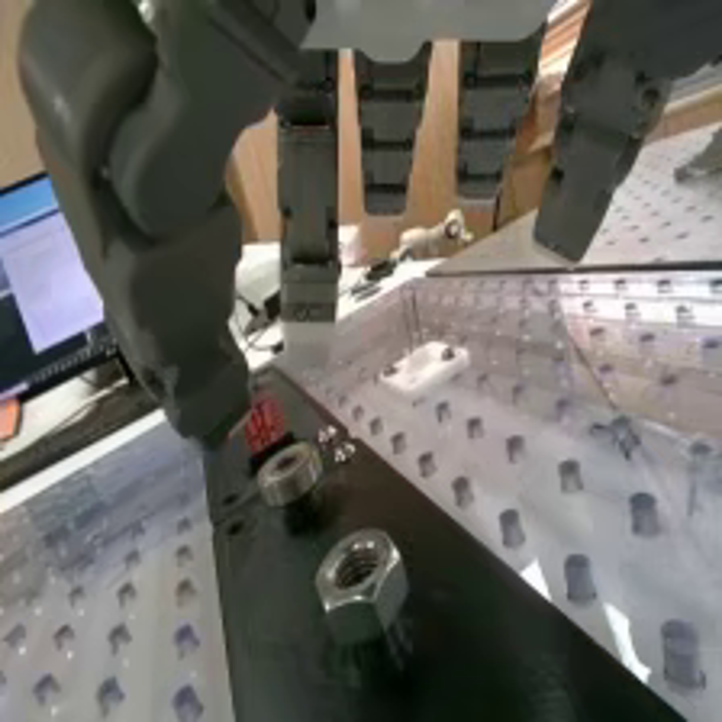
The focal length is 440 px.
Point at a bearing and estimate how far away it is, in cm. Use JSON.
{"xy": [291, 475], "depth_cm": 15.0}
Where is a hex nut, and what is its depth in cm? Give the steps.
Pixel: (359, 585)
Endpoints: (320, 593), (407, 580)
Size in pixels = sqrt((407 - 320)**2 + (593 - 580)**2) = 88 px
Real size ~ 1.9 cm
Distance from the camera = focal length * real size / size in pixels = 440 * 1.9 / 88 = 9.5 cm
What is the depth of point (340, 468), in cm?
17.7
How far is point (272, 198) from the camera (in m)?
2.482
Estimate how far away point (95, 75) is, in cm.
6.4
